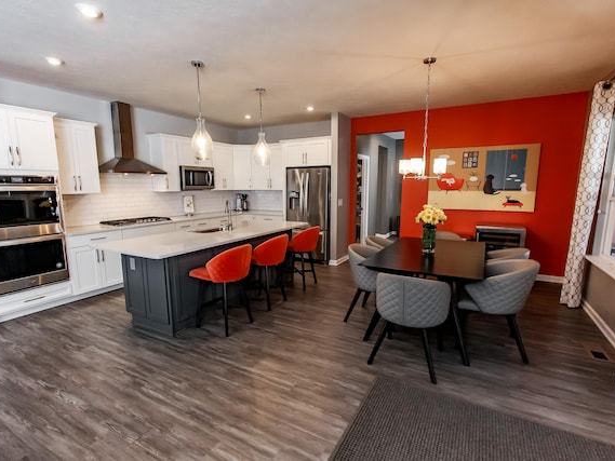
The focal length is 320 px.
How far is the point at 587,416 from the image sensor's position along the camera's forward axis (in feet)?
6.92

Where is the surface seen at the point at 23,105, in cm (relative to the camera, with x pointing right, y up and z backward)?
(-350, 154, -378)

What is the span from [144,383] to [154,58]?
2924mm

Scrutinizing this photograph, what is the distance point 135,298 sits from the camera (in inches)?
129

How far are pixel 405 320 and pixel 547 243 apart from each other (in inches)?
146

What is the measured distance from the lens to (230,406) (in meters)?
2.17

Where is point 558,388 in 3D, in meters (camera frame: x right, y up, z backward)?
(1.84, -1.16, -2.38)

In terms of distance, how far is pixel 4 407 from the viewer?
6.96 feet

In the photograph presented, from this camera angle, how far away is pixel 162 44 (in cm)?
271

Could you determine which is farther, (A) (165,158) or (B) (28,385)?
(A) (165,158)

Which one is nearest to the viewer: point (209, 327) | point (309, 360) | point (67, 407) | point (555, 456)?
point (555, 456)

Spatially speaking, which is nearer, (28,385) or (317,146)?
(28,385)

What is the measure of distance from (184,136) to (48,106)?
2061 mm

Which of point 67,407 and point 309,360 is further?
point 309,360

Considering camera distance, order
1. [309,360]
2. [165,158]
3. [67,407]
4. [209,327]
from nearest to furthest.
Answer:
[67,407] → [309,360] → [209,327] → [165,158]

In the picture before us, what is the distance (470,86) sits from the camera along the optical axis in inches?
161

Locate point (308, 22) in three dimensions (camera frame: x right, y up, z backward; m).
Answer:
(0.00, 1.57, -2.39)

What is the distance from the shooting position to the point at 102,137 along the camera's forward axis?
465 cm

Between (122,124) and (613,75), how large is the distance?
6.29 m

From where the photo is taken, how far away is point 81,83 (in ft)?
12.3

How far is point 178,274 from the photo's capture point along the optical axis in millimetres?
3120

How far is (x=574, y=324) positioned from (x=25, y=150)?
20.7 ft

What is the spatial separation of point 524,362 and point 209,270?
9.34 ft
